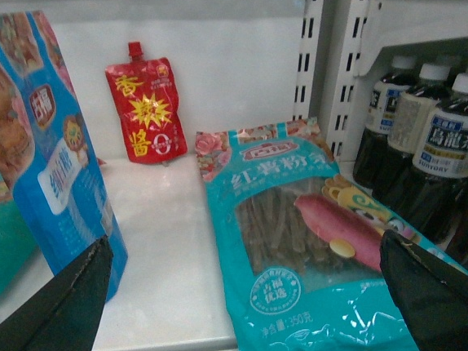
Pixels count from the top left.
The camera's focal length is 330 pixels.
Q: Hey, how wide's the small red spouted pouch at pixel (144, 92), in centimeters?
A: Roughly 9.1 centimeters.
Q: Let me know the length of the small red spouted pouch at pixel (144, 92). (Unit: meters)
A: Around 0.175 meters, longest side.
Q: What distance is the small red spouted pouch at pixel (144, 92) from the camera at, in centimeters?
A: It's roughly 48.0 centimeters from the lens.
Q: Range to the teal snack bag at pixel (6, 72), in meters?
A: I'd estimate 0.193 meters.
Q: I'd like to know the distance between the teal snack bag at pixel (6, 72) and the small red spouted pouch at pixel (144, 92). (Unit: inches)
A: Around 11.6 inches, point to point.
